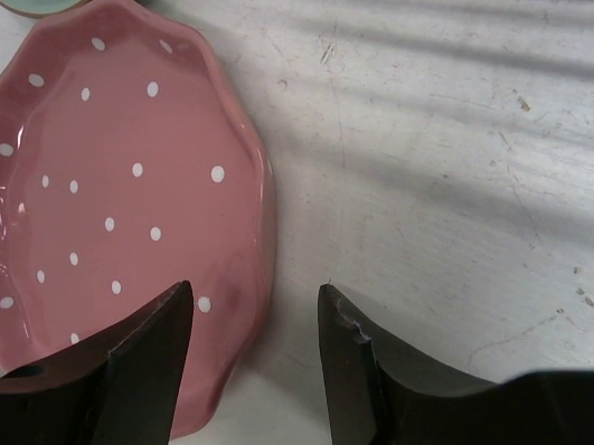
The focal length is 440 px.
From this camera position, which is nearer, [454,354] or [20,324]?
[454,354]

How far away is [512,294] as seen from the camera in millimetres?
131

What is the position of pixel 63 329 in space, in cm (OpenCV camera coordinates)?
(-12.1, 5.5, 21.6)

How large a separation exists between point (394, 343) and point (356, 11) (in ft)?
0.38

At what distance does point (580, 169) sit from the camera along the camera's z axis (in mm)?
124

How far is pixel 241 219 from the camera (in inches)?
6.47

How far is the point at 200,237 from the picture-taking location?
17.4cm

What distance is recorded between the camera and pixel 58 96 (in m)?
0.21

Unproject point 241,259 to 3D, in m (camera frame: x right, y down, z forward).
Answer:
(-0.021, 0.014, 0.164)

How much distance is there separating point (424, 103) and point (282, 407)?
0.12 meters

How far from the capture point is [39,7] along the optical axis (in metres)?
0.20

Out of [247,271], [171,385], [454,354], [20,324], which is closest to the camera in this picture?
[171,385]

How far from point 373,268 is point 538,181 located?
56mm

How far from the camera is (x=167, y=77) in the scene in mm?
182

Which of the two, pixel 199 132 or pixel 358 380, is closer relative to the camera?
pixel 358 380

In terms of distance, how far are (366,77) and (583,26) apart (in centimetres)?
6.1

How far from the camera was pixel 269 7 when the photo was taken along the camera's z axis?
17.0cm

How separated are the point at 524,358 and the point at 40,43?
0.23m

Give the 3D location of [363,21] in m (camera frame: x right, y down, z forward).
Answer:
(0.022, -0.068, 0.153)

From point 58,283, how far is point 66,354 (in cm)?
15.6

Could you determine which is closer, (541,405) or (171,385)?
(541,405)

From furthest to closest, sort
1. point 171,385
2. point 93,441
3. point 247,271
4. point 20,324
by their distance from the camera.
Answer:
point 20,324, point 247,271, point 171,385, point 93,441

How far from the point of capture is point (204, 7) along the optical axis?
185mm
